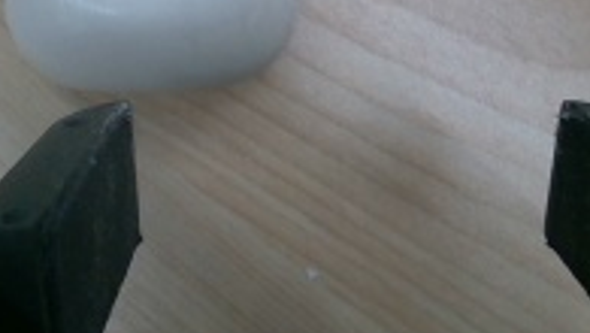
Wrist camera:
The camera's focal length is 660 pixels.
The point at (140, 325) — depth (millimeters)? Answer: 138 mm.
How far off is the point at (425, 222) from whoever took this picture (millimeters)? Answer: 138 mm.
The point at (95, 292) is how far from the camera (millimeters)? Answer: 82 mm.
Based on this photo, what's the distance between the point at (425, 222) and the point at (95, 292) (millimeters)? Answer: 76 mm.
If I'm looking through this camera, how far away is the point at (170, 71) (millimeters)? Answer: 110 mm.
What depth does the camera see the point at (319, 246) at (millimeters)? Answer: 138 mm.
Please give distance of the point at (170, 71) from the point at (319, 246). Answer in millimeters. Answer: 50 mm.
